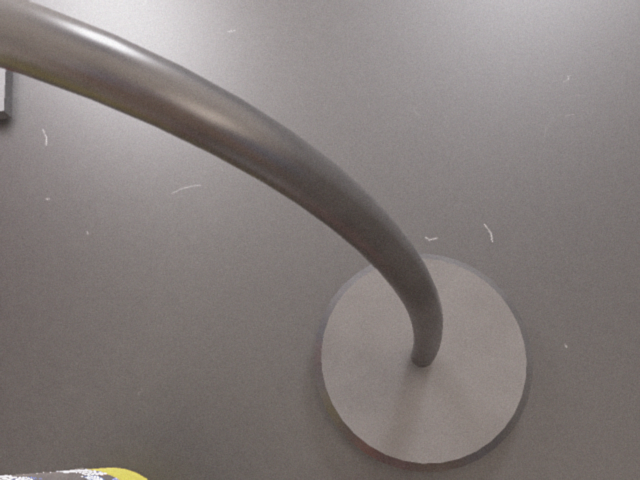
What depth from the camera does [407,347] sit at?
0.388 metres

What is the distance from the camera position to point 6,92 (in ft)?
1.566

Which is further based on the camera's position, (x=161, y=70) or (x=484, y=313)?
(x=484, y=313)

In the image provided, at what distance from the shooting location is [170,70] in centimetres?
12.9

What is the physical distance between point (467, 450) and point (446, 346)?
0.199 feet

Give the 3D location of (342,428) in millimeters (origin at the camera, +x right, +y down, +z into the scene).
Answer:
(13, 112, 379)

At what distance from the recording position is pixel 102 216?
0.449 meters

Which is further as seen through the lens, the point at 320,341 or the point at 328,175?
the point at 320,341

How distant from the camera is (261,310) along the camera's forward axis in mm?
420

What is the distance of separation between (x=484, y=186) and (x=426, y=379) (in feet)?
0.463

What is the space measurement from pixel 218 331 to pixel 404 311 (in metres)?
0.122

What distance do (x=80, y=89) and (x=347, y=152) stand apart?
1.098 ft

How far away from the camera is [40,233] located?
1.472 feet

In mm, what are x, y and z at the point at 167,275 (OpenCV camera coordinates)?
(-104, 24, 432)

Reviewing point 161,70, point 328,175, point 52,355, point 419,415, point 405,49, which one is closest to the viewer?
point 161,70

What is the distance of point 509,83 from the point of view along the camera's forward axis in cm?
46.0

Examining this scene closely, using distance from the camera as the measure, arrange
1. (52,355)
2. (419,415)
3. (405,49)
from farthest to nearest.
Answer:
1. (405,49)
2. (52,355)
3. (419,415)

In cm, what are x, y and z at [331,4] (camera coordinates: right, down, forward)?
(0.9, -18.2, 49.2)

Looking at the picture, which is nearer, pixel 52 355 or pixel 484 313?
pixel 484 313

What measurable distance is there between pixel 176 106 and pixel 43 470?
1.147ft

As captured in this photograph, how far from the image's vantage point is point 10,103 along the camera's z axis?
48.1cm

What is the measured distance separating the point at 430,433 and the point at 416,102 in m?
0.230

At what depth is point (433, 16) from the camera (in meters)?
0.482
